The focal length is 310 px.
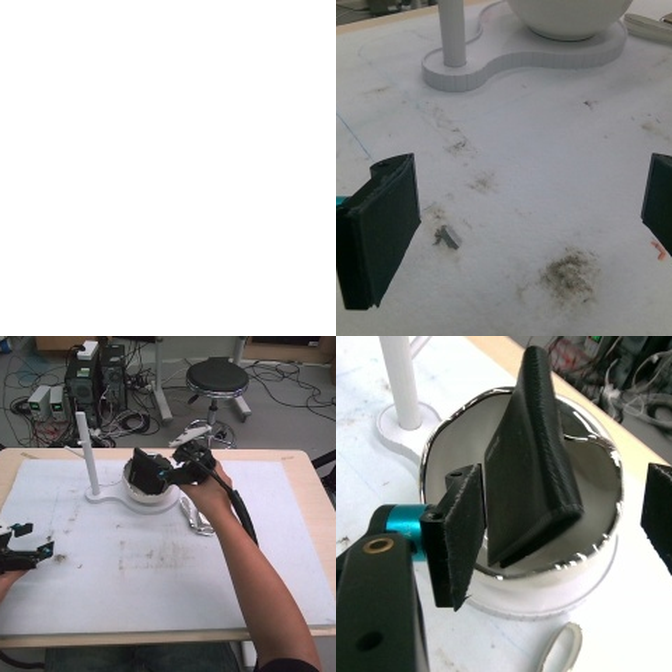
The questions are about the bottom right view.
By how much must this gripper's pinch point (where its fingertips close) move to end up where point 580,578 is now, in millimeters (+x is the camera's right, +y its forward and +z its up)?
(39, 127, -53)

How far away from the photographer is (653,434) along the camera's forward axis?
1334mm

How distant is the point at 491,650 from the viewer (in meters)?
0.217

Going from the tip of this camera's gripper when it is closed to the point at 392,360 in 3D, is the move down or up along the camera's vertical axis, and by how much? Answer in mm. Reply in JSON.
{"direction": "up", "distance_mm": 114}

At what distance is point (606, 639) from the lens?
22.8 centimetres

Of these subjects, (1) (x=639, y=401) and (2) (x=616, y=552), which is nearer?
(2) (x=616, y=552)

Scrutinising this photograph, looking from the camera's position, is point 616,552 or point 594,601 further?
point 616,552

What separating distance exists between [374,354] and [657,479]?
0.368 meters

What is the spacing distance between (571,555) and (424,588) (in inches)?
4.78

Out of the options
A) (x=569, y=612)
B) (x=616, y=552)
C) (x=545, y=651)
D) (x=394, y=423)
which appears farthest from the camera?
(x=394, y=423)

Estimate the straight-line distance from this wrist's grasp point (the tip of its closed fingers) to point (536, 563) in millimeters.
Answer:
62

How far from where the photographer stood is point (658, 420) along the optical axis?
1.366 m

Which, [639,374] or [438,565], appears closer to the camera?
[438,565]

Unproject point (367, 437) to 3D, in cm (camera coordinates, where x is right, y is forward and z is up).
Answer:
(-12.6, 30.0, 6.2)

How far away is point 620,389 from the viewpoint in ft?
4.631

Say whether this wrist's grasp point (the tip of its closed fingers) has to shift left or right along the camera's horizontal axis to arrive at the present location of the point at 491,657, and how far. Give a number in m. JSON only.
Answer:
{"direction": "left", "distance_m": 0.030}

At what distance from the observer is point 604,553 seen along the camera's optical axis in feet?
0.822

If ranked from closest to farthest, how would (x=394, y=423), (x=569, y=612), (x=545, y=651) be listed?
(x=545, y=651), (x=569, y=612), (x=394, y=423)

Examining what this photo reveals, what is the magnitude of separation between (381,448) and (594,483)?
0.673 ft

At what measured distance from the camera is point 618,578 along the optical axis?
0.833ft

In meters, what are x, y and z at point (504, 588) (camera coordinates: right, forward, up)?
(0.001, 0.221, -0.061)

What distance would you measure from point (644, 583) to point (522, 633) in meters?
0.116

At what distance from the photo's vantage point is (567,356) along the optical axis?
155.8 cm

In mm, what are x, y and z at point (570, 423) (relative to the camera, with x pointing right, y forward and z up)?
(41, 182, 49)

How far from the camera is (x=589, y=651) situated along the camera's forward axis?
223mm

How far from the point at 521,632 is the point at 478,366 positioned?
0.302m

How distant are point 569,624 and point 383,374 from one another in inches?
12.51
